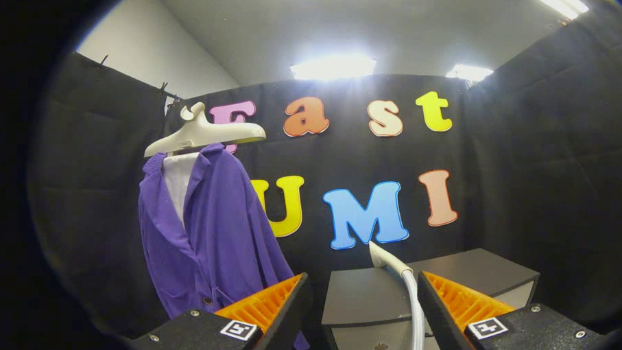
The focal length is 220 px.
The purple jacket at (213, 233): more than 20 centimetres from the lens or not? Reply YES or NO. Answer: YES
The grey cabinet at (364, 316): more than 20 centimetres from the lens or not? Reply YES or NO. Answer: YES
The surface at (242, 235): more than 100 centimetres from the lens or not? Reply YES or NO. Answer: NO
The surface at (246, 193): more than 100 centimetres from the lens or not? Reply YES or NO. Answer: NO
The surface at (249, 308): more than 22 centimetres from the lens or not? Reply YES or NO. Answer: NO
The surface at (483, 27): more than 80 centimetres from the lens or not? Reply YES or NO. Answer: YES
